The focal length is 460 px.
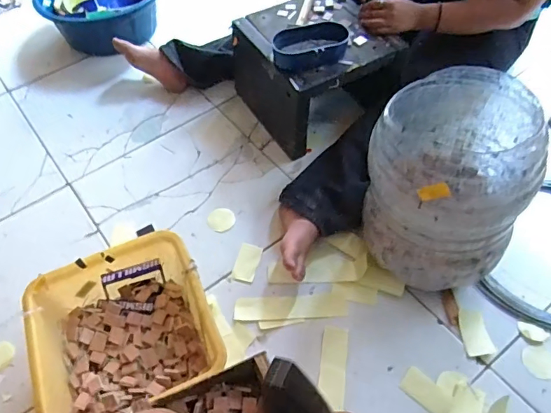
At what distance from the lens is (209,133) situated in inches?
41.90

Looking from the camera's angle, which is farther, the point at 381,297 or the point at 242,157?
the point at 242,157

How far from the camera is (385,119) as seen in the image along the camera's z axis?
0.67 meters

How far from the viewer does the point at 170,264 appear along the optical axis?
2.704ft

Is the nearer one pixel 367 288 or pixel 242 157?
pixel 367 288

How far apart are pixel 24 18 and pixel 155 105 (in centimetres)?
56.6

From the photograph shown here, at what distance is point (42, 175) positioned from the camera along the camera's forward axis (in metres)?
0.99

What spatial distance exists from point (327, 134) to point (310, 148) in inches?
3.10

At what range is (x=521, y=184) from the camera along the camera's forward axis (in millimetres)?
613

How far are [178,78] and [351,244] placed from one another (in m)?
0.60

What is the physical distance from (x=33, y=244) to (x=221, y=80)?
1.921ft

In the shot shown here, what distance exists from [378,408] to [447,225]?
31.5cm

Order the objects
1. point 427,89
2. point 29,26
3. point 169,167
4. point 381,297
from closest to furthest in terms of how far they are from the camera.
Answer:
point 427,89 → point 381,297 → point 169,167 → point 29,26

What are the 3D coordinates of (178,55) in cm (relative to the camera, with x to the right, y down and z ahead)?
(-23.7, -37.0, 110.5)

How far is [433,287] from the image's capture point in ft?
2.58

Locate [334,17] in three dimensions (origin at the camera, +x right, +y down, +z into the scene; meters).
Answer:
(0.125, -0.404, 0.983)

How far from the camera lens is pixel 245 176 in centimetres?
100.2

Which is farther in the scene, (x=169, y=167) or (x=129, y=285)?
(x=169, y=167)

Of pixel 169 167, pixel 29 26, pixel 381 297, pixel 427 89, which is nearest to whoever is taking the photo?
pixel 427 89

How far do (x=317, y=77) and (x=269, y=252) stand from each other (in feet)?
1.14

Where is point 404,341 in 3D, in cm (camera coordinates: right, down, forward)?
(21.6, 22.8, 79.8)

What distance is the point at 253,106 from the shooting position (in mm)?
1096

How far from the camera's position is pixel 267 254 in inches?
35.08
